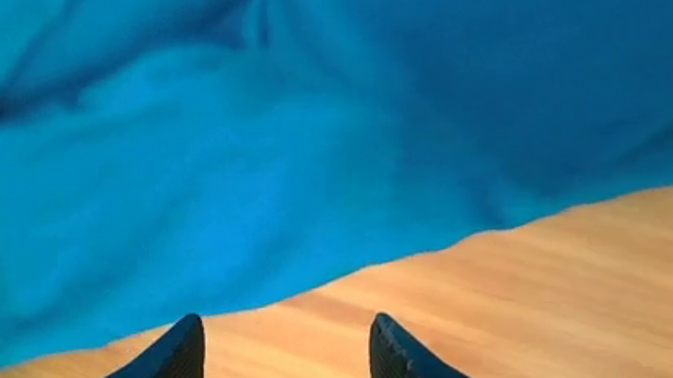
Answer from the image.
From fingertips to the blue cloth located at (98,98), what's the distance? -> 111 millimeters
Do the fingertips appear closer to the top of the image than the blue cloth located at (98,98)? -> no
